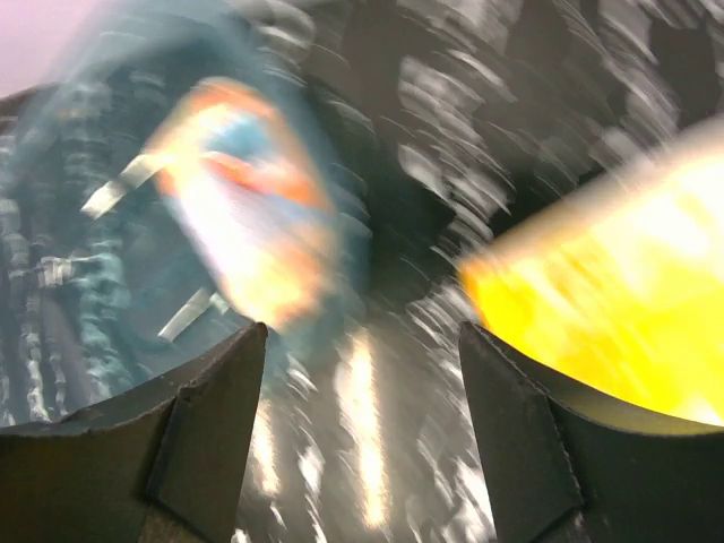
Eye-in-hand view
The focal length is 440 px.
From where the picture was taken, the surface at (705,52) is about 22.5 cm away.
The distance of the surface at (705,52) from the surface at (516,146) is about 10.0 cm.
Seen from the camera, the surface at (115,169) lies at a depth of 38.7 cm.
A string stretched from the surface at (601,327) to the surface at (195,135) would measure 27.4 cm.
